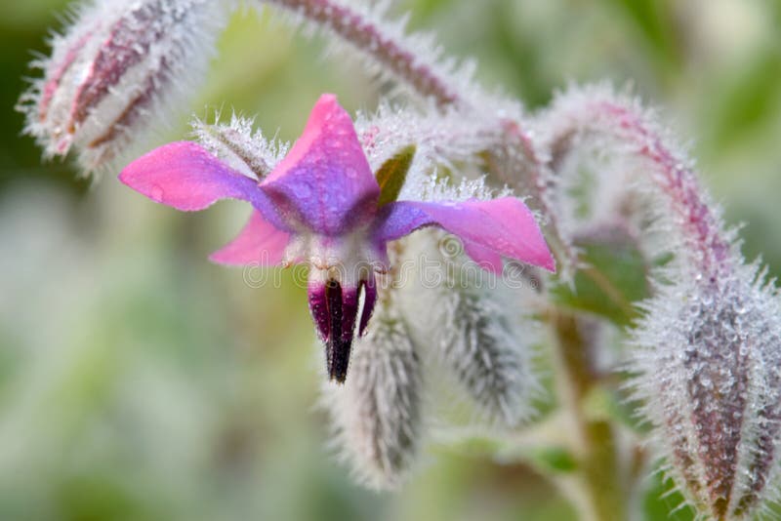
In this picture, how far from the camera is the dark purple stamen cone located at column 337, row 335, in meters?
0.101 meters

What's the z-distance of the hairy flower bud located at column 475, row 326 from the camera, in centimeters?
11.7 centimeters

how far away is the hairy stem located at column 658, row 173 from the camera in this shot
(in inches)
4.6 inches

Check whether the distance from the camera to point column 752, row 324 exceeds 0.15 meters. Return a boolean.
false

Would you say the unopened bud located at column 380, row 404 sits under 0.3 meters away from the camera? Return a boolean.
true

